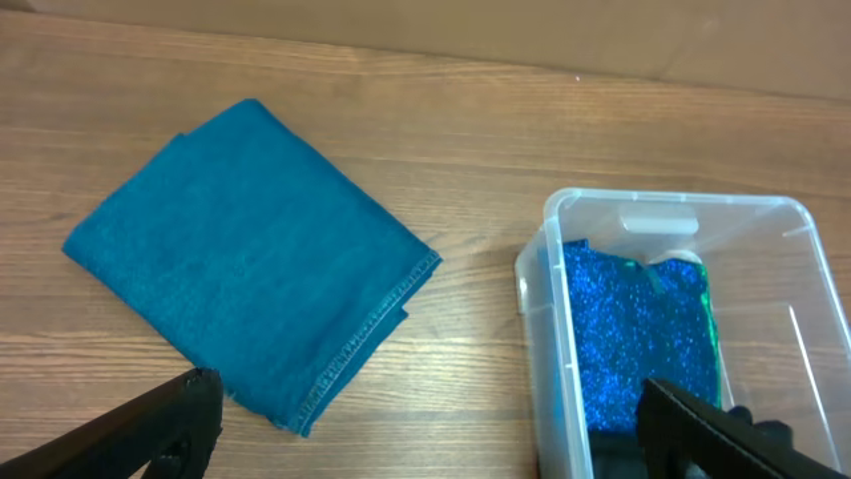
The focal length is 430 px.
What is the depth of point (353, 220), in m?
0.43
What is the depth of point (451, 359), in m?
0.46
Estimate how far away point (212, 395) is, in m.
0.09
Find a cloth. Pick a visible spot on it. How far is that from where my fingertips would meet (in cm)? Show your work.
Where the fingertips would meet: pixel (424, 393), depth ≈ 9.5 cm
Cloth: pixel (253, 293), depth ≈ 39.4 cm
Forward = object depth − fingertip depth = 39.4 − 9.5 = 29.9 cm
Right of the fingertips ≈ -16.0 cm
Down from the fingertips ≈ 1.5 cm
Total distance = √(forward² + right² + down²) = √(29.9² + (-16.0)² + 1.5²) = 33.9 cm
